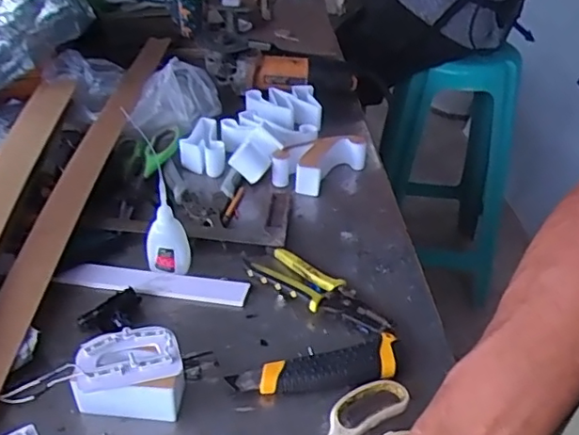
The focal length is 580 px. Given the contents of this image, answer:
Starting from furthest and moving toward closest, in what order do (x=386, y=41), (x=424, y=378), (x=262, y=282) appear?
(x=386, y=41) > (x=262, y=282) > (x=424, y=378)

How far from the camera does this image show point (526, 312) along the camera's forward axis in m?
0.34

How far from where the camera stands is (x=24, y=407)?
1.581ft

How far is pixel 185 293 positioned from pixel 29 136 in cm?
34.1

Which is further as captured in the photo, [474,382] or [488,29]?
[488,29]

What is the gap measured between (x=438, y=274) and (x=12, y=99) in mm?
1147

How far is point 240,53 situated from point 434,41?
54.2 centimetres

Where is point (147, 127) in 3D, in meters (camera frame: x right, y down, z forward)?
(-0.205, -0.129, 0.836)

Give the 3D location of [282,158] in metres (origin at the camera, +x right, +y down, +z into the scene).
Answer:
(-0.009, -0.077, 0.766)

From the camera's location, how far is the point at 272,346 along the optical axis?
0.55 metres

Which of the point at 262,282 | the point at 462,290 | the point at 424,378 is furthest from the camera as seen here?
the point at 462,290

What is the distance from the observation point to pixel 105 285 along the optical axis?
0.60 meters

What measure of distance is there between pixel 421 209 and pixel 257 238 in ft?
4.22

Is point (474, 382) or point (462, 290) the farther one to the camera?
point (462, 290)

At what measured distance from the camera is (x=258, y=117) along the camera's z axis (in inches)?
33.13

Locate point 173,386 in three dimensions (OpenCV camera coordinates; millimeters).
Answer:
(-93, 136, 467)

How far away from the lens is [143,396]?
47.0cm

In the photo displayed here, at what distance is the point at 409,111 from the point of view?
144.4 cm

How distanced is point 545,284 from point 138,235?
454mm

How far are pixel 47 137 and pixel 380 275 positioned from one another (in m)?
0.48

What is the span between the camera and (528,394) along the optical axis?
12.77 inches

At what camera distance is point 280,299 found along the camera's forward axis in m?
0.60

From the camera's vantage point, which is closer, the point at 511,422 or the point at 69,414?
the point at 511,422
